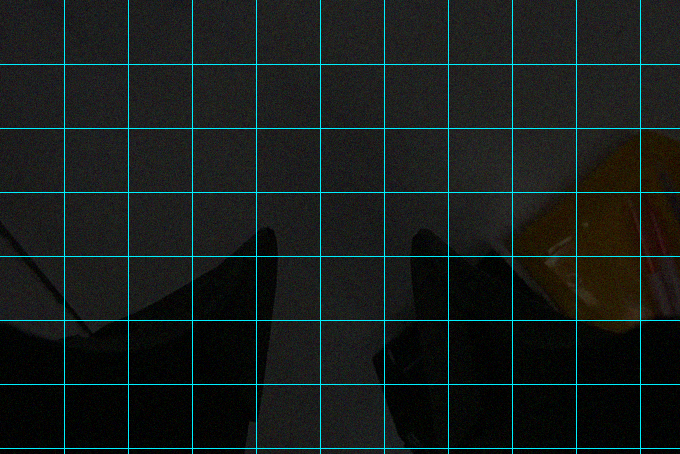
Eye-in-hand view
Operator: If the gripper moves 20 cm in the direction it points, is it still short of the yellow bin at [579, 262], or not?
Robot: Nope
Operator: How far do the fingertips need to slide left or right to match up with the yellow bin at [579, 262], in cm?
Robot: right 16.6
